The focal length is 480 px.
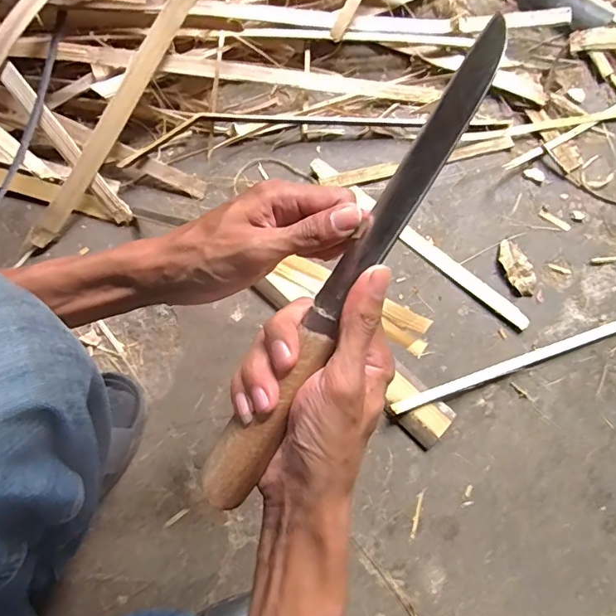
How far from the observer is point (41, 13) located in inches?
22.45

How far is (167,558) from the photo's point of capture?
0.523 m

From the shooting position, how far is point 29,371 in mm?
174

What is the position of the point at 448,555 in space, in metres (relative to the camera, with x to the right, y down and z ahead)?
(0.157, 0.278, 0.530)

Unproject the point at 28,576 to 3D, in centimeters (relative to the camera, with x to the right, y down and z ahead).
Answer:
(-30.4, 29.3, 51.3)

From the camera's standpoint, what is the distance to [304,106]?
0.635m

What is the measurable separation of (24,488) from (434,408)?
45.7 cm

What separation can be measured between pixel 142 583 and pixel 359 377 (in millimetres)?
436

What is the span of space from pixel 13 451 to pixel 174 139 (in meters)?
0.541

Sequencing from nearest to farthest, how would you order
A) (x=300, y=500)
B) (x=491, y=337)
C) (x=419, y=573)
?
(x=300, y=500), (x=419, y=573), (x=491, y=337)

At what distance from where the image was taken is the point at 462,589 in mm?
521

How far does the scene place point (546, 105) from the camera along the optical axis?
639 millimetres

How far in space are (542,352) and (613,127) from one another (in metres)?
0.327

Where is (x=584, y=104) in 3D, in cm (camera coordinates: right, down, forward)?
(37.1, -27.3, 64.6)

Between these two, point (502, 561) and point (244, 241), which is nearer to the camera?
point (244, 241)

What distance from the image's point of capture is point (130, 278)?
0.288 metres

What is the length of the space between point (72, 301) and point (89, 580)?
0.388 metres

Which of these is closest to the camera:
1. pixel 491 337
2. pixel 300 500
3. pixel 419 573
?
pixel 300 500

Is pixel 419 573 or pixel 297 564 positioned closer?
pixel 297 564

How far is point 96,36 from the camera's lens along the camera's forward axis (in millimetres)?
596

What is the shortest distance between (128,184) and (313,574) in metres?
0.533

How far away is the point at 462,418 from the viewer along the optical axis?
56.3 cm
